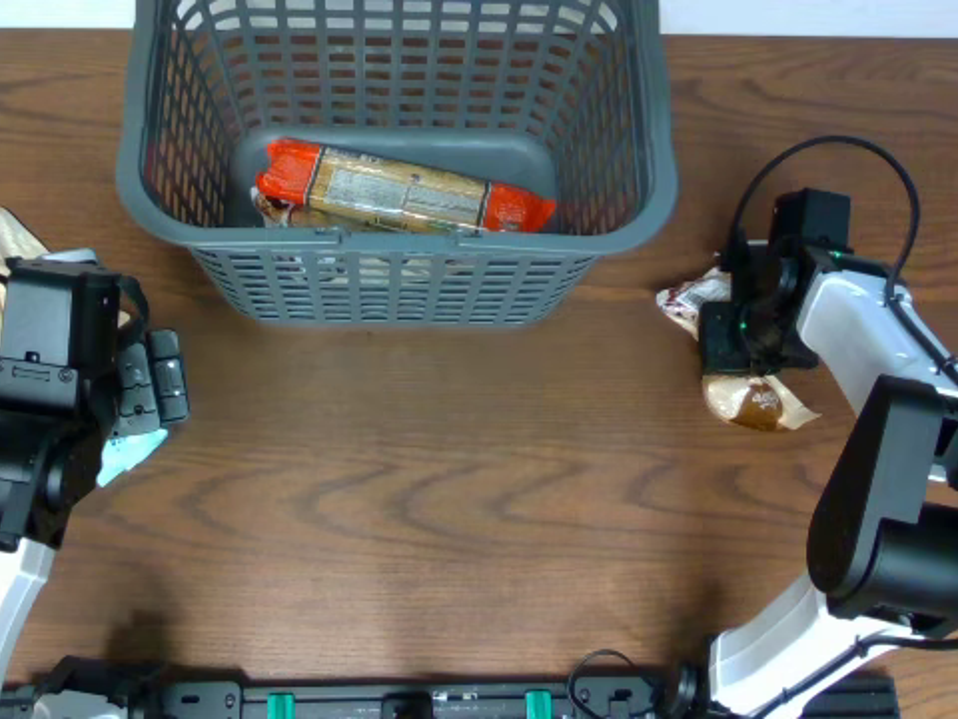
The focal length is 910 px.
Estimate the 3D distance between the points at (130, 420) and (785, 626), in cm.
45.9
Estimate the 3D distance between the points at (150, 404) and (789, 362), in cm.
57.9
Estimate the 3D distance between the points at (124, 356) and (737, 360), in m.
0.554
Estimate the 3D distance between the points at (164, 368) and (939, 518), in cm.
48.7
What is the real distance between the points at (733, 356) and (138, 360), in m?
0.543
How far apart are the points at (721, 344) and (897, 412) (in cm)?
37.6
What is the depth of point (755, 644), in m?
0.639
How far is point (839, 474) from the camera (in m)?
0.521
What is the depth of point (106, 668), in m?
0.703
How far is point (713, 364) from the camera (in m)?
0.848
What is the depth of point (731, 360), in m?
0.848
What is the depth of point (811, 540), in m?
0.539
